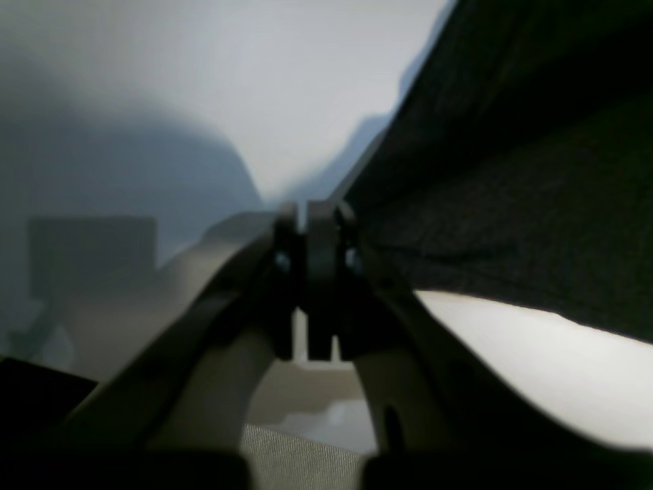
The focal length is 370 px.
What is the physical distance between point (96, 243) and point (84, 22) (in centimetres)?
8.1

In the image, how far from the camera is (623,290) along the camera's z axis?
14.5 centimetres

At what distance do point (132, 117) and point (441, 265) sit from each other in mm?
129

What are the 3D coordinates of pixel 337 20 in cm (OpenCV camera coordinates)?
(0.4, -7.8, 12.9)

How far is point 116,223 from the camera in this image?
0.142 meters

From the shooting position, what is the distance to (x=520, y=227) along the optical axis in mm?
142

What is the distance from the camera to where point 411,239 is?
14.0 centimetres

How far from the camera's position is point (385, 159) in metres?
0.135

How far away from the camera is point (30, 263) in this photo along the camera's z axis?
0.476ft

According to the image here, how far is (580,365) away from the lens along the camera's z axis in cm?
15.2

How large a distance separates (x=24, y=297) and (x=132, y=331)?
0.048 m

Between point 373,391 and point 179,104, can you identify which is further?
point 179,104

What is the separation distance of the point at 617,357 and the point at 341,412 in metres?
0.113

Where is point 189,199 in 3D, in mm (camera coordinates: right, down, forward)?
(-53, -18, 140)

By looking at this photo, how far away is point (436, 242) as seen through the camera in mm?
141

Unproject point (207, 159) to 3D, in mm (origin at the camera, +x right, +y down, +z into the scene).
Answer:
(-45, -32, 137)

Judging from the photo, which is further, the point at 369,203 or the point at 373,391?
the point at 369,203

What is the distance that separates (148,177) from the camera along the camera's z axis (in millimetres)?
139

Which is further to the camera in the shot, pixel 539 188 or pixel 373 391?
pixel 539 188

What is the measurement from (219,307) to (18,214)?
124 millimetres

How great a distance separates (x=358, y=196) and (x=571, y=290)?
0.296ft
